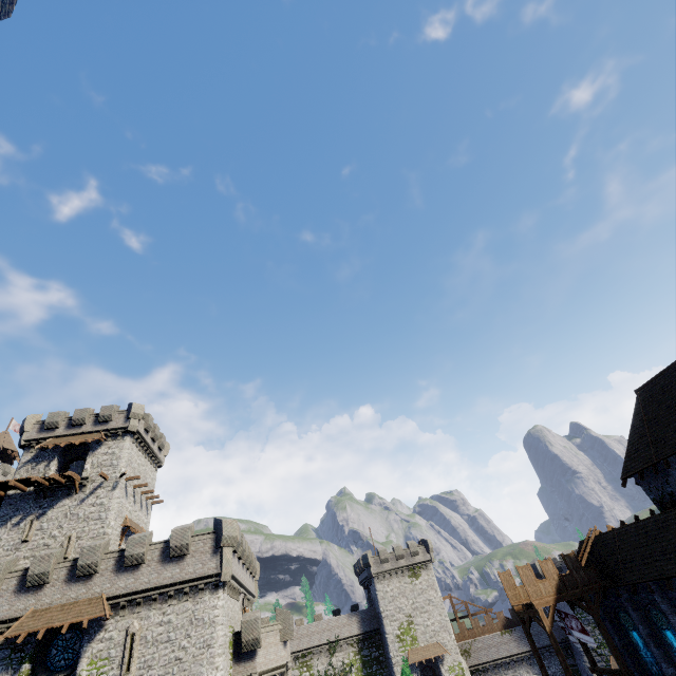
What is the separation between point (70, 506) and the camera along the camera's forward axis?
31406 mm

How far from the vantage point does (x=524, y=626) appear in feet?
82.0

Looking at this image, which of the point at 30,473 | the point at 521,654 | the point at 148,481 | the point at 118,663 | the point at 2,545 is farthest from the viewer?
the point at 521,654

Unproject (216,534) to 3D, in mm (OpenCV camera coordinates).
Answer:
(-9328, 15062, 25844)

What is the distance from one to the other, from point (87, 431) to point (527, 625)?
43215mm

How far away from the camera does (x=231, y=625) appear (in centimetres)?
2575

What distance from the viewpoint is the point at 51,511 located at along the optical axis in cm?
3100

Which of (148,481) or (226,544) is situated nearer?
(226,544)

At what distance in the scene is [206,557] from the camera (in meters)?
24.9

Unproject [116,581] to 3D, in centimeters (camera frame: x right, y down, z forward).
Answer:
(-1542, 1696, 2355)

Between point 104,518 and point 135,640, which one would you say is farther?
point 104,518

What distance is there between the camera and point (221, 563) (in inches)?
971

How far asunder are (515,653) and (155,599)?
5224cm

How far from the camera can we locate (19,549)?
2894 cm

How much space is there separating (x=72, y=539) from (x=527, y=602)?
37518 millimetres

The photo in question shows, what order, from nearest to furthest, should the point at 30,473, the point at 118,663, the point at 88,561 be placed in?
the point at 118,663, the point at 88,561, the point at 30,473

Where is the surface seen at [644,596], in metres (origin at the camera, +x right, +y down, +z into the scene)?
(21.01, 17.68, 23.14)

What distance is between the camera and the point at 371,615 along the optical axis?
5097 centimetres

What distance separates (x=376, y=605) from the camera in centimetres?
5081

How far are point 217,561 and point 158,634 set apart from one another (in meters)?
4.97

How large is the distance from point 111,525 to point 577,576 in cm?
3880

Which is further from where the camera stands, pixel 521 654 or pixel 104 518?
pixel 521 654

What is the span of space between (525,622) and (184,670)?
23939 mm
